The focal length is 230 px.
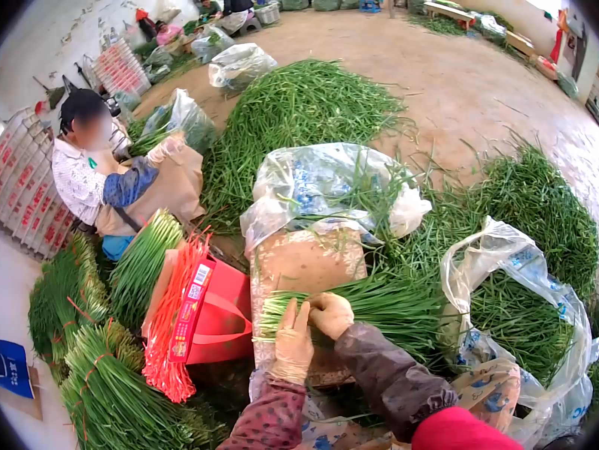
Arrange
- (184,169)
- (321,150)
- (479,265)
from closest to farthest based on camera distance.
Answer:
(479,265) < (321,150) < (184,169)

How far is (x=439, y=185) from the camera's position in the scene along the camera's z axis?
91.0 cm

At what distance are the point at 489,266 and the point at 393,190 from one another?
39.1 cm

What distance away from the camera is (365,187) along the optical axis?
2.587 ft

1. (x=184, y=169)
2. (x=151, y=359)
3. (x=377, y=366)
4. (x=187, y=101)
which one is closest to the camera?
(x=377, y=366)

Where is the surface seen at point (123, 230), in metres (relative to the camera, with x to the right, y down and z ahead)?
(-0.776, 0.022, 0.793)

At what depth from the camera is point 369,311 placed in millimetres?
468

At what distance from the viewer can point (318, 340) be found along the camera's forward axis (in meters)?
0.50

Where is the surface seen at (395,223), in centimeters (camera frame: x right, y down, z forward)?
(29.8, -0.4, 67.4)

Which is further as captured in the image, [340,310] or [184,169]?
[184,169]

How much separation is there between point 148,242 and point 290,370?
0.64 m

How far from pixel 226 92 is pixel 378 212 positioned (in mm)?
1758

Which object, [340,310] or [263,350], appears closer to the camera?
[340,310]

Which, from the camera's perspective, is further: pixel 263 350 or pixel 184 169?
pixel 184 169

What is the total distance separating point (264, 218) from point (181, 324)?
0.38 metres

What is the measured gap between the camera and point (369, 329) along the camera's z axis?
389 mm

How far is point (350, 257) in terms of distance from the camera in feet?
1.95

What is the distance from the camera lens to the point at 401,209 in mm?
650

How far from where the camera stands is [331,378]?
0.47m

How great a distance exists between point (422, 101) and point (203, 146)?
1440 millimetres

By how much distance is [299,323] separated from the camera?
1.288ft

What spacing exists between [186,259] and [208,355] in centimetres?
26.3

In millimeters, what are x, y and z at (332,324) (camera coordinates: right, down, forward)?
(62, 189, 407)
